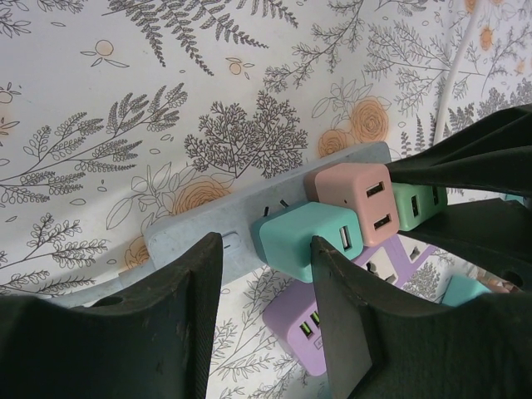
Would shifting the gripper to the left, as the camera sees it, shrink its sideways misalignment with the green plug at x=414, y=205?
No.
If you number the objects in this photo along a horizontal line so that the green plug at x=414, y=205 gets a smaller number than the teal plug at x=303, y=241, do you start counting from the right or left?
Right.
